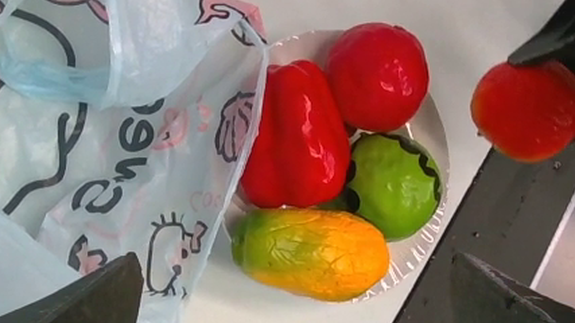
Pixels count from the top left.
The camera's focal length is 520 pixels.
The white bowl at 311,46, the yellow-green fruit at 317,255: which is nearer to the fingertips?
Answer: The nearer one: the yellow-green fruit.
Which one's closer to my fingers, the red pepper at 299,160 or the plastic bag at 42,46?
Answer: The red pepper is nearer.
